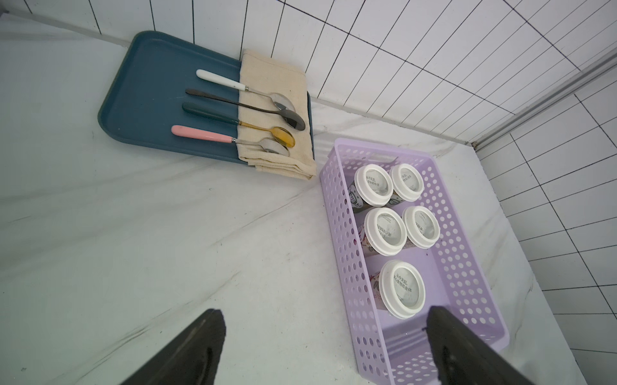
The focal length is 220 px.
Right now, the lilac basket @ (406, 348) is three hundred forty-seven millimetres from the gripper tips.
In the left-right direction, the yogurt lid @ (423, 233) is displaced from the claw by one hundred eighty-two millimetres to the right.
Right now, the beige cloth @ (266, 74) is four hundred thirty-eight millimetres from the gripper tips.
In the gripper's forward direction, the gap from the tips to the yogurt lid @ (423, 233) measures two hundred forty-one millimetres.
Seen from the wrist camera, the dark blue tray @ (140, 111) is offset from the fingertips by two hundred sixty millimetres to the left.
